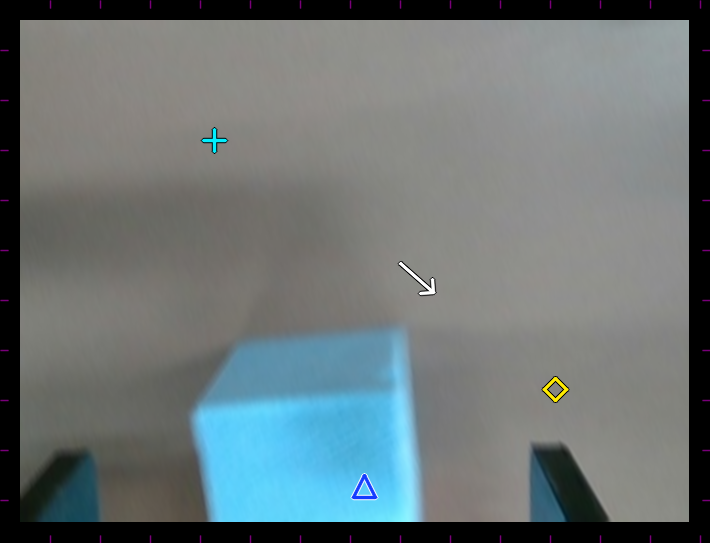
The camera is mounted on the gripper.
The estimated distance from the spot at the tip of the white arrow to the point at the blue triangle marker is 7.5 cm.
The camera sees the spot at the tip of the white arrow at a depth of 26.2 cm.
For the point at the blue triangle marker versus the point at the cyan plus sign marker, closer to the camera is the point at the blue triangle marker.
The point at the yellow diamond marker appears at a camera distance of 26.9 cm.
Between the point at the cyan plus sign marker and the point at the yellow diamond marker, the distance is 15.0 cm.
